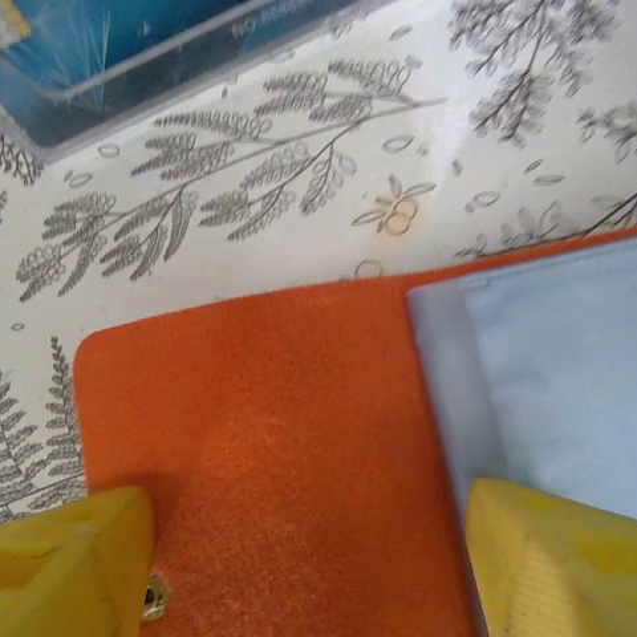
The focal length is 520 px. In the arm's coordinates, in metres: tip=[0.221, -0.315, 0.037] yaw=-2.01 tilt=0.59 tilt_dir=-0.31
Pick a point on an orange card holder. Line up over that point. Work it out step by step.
Orange card holder: pixel (270, 450)
Spot straight below the gripper: (312, 503)
Offset right in the image ~ -0.008 m
Offset up in the image ~ 0.010 m
Image right, in the arm's axes = (cos(yaw), sin(yaw)) = (cos(-2.01), sin(-2.01)) = (-0.425, -0.905)
Image up, in the arm's axes = (-sin(yaw), cos(yaw)) = (0.905, -0.425)
Move = offset right * image right + offset up * image up = -0.008 * (-0.425, -0.905) + 0.010 * (0.905, -0.425) = (0.012, 0.003) m
Goal = tip + move = (0.221, -0.315) + (0.012, 0.003) = (0.233, -0.312) m
Distance to move = sqrt(0.012**2 + 0.003**2) = 0.012 m
Already lined up (within 0.02 m)? 0.012 < 0.02, so yes
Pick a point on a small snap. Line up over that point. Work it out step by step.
Small snap: pixel (153, 600)
Spot straight below the gripper: (312, 503)
Offset right in the image ~ -0.030 m
Offset up in the image ~ -0.019 m
Image right, in the arm's axes = (cos(yaw), sin(yaw)) = (cos(-2.01), sin(-2.01)) = (-0.425, -0.905)
Image up, in the arm's axes = (-sin(yaw), cos(yaw)) = (0.905, -0.425)
Move = offset right * image right + offset up * image up = -0.030 * (-0.425, -0.905) + (-0.019) * (0.905, -0.425) = (-0.004, 0.035) m
Goal = tip + move = (0.221, -0.315) + (-0.004, 0.035) = (0.217, -0.280) m
Distance to move = sqrt((-0.004)**2 + 0.035**2) = 0.035 m
Already lined up (within 0.02 m)? 0.035 >= 0.02, so no
